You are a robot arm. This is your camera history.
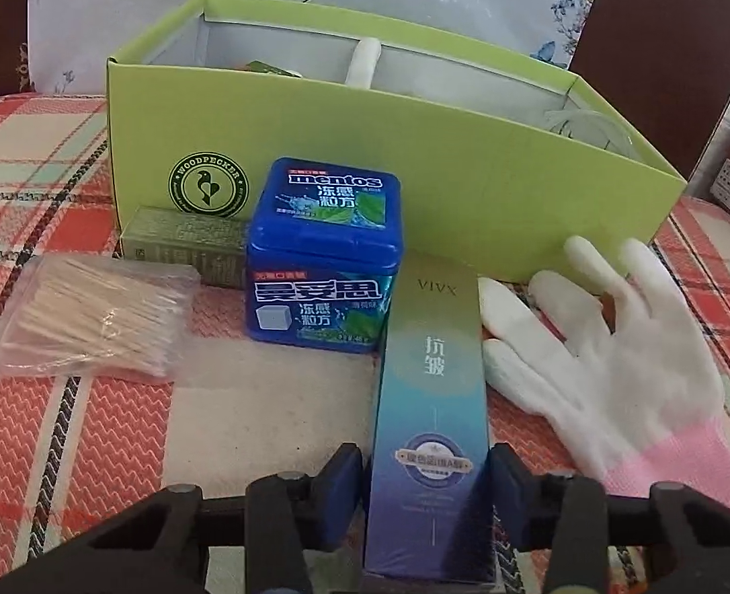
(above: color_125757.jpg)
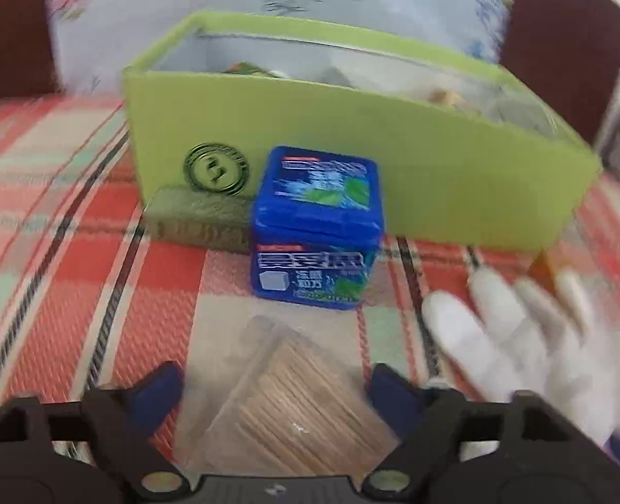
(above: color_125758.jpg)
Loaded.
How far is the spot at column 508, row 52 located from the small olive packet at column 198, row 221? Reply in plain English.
About 38.3 centimeters apart.
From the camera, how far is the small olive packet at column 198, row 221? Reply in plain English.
That's 18.5 centimeters.
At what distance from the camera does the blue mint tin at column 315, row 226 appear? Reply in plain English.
That's 14.8 centimeters.
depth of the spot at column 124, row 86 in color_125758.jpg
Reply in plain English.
The depth is 15.4 centimeters.
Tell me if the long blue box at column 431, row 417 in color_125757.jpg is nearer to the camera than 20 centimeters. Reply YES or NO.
YES
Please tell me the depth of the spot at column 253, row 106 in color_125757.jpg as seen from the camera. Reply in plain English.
Roughly 18.1 centimeters from the viewpoint.
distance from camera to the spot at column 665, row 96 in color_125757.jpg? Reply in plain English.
That's 40.6 centimeters.
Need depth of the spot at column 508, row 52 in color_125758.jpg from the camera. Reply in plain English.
Estimated at 34.5 centimeters.
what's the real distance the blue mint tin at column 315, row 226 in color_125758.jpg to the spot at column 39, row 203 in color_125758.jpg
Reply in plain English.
Around 18.8 centimeters.
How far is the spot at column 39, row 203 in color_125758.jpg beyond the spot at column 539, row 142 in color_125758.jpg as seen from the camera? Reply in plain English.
2.9 centimeters more distance.
